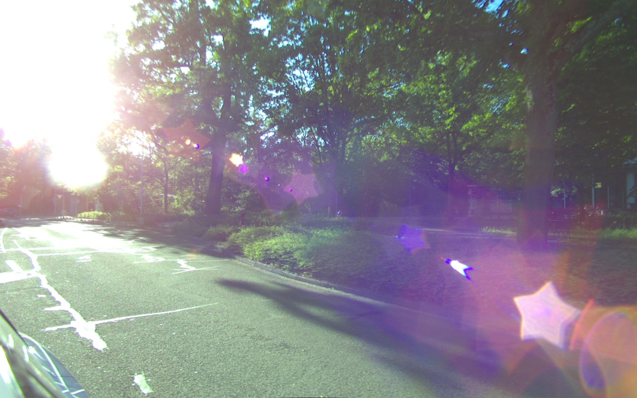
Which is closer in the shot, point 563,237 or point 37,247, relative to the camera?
point 563,237

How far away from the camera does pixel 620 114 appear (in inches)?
462

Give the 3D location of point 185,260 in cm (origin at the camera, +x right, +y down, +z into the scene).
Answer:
(-432, 205, 1117)

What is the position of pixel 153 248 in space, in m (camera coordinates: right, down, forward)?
(-7.08, 2.19, 14.62)

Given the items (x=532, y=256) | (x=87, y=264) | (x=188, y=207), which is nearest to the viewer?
(x=532, y=256)

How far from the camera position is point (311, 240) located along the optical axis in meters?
9.24

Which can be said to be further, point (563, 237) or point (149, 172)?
point (149, 172)

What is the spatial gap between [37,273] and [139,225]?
96.5ft

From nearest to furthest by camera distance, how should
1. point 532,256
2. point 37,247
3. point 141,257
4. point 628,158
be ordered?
point 532,256 < point 141,257 < point 628,158 < point 37,247

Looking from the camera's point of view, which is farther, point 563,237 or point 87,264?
point 563,237

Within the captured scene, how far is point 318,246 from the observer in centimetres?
822

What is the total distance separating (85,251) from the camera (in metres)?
13.6

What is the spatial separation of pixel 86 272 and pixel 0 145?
86.7 metres

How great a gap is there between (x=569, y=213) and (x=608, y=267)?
96.3ft

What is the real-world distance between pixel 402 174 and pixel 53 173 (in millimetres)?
84290

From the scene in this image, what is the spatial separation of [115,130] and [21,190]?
224 ft

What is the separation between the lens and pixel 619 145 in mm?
11330

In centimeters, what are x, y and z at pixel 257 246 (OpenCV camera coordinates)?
(-167, 142, 986)

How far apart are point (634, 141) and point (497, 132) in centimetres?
485

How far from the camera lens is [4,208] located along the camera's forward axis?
7617cm

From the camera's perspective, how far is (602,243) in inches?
410

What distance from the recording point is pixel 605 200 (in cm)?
3517

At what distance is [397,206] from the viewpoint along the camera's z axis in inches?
1629
